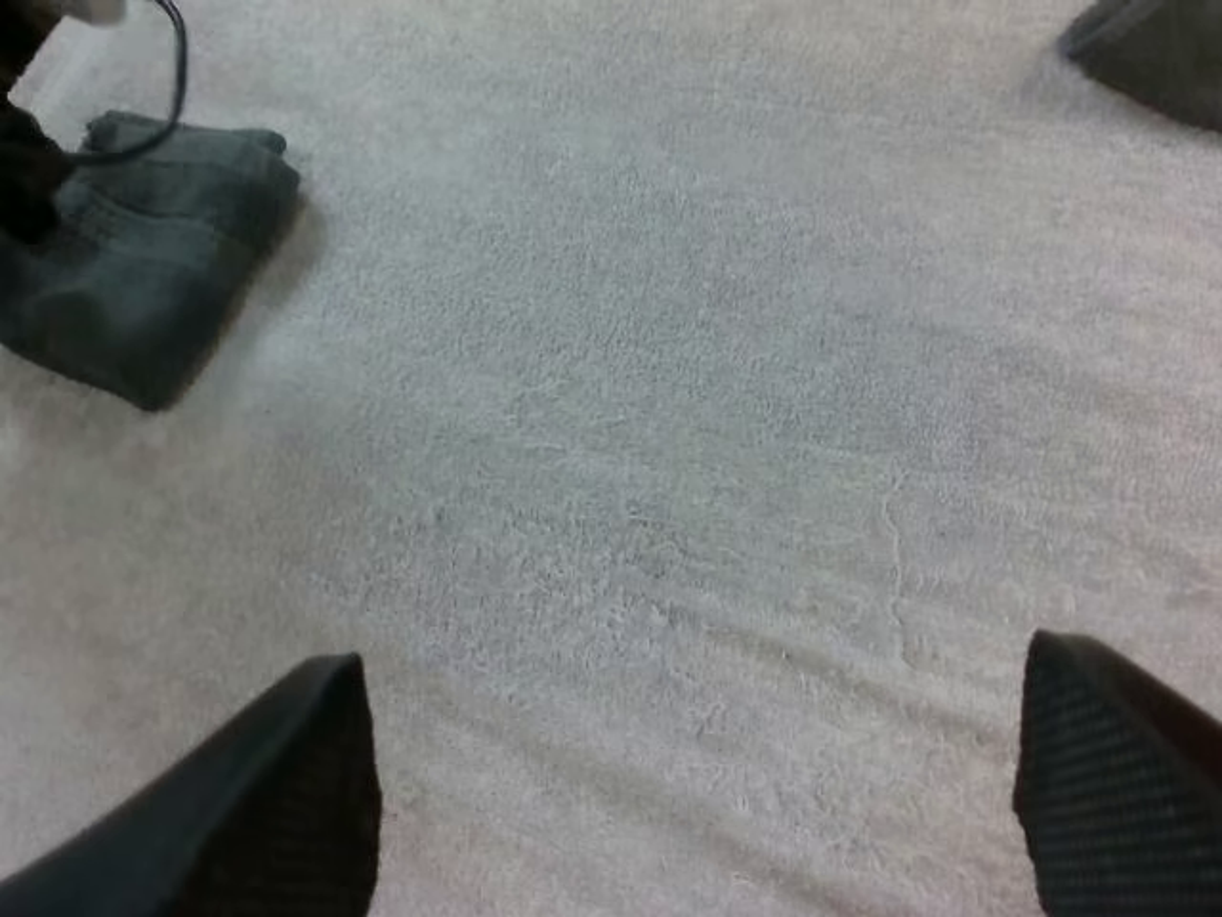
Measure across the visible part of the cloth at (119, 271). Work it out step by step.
Real span ≈ 14.0 cm
Endpoints: (61, 372), (202, 129)
Span in pixels = √((202 − 61)² + (372 − 129)²) = 281 px
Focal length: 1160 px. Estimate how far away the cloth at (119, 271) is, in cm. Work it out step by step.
Depth = focal length × real span / span in pixels = 1160 × 14.0 / 281 = 57.8 cm
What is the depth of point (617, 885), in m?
0.42
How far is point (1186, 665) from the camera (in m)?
0.40
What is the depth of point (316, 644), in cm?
49.8
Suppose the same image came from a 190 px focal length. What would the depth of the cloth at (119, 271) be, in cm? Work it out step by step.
Depth = focal length × real span / span in pixels = 190 × 14.0 / 281 = 9.5 cm
